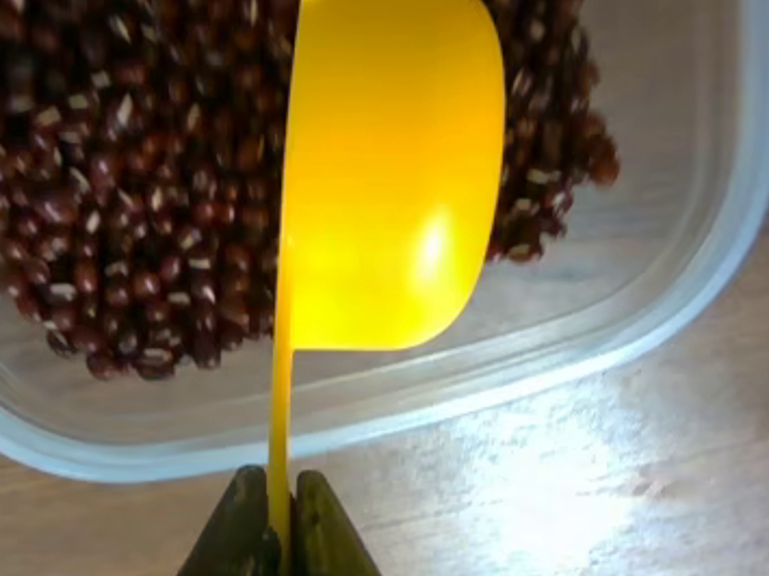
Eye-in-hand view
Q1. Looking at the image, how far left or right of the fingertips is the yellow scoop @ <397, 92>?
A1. right: 1.6 cm

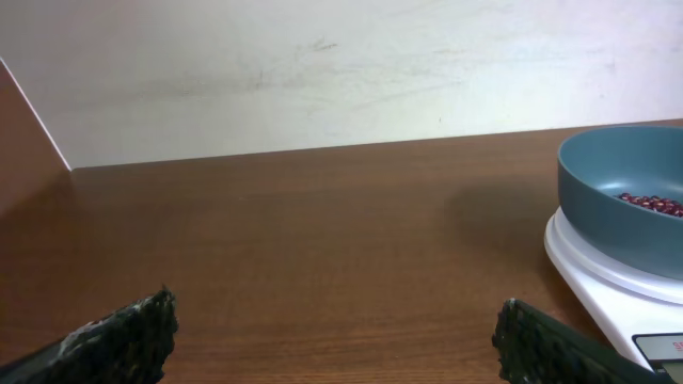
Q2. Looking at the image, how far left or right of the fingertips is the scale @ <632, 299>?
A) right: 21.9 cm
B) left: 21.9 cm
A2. A

